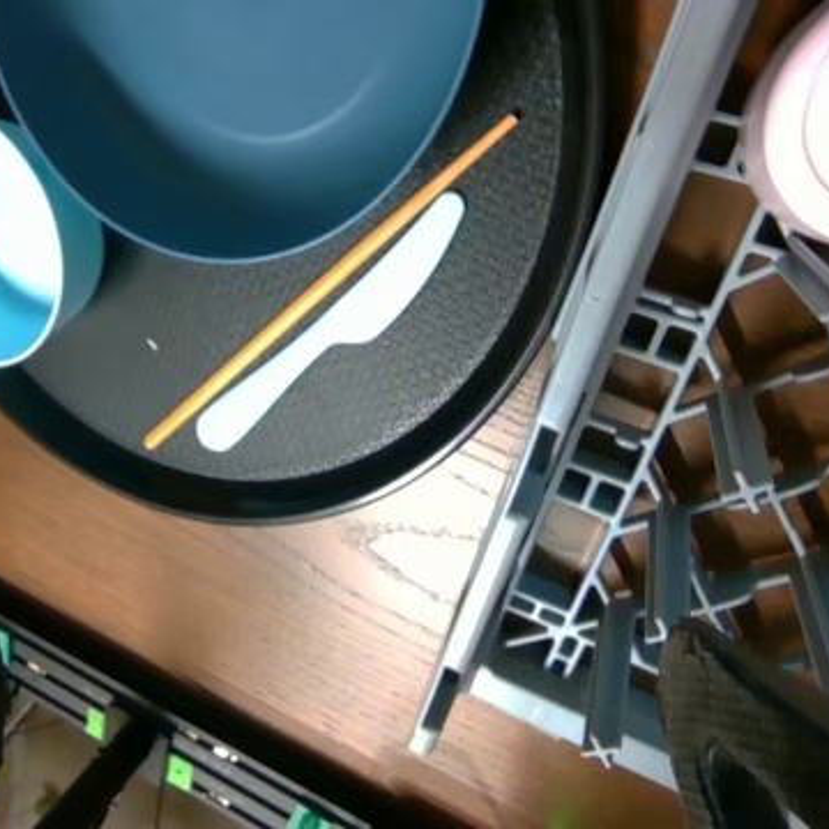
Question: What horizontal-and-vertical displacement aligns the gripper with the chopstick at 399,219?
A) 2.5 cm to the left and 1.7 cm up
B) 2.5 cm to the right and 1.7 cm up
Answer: B) 2.5 cm to the right and 1.7 cm up

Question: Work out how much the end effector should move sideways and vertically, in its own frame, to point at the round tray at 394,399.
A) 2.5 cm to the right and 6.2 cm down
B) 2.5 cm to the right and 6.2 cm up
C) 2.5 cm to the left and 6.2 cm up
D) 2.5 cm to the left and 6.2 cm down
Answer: A) 2.5 cm to the right and 6.2 cm down

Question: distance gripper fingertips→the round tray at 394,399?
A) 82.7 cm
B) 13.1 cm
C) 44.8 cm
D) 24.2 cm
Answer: D) 24.2 cm

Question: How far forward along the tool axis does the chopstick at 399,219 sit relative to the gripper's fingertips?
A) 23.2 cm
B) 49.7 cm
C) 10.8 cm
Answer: A) 23.2 cm

